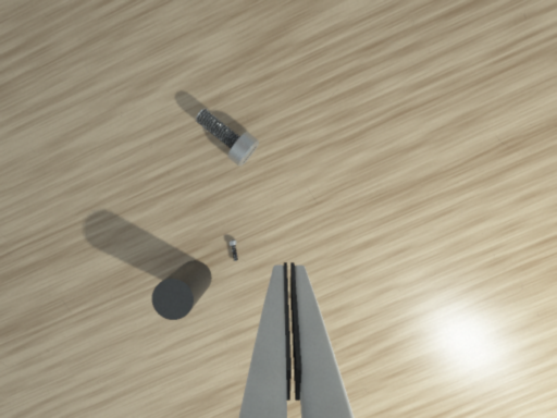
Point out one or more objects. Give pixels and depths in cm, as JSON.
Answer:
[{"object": "bolt", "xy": [234, 249], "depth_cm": 33.8}, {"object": "cylinder", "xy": [181, 290], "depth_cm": 28.0}]

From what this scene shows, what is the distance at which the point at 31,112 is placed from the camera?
1.114 feet

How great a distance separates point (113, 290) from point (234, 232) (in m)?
0.138

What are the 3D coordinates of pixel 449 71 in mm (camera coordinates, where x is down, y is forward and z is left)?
(-129, 324, -161)

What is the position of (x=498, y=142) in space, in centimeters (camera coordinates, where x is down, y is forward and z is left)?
(-6.4, 32.7, -20.9)

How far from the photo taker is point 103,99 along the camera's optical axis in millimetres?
336

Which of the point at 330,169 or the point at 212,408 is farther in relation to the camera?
the point at 212,408

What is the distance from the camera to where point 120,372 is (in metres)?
0.357

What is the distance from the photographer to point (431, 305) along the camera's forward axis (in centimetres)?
34.1

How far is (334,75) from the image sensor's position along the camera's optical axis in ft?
1.074

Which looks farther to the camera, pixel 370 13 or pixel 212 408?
pixel 212 408

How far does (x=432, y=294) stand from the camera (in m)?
0.340

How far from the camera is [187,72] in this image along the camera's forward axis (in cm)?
33.2

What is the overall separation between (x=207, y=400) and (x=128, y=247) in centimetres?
17.7

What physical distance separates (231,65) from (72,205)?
0.689 ft

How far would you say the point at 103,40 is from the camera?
0.332 meters

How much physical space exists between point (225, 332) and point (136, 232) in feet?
0.444
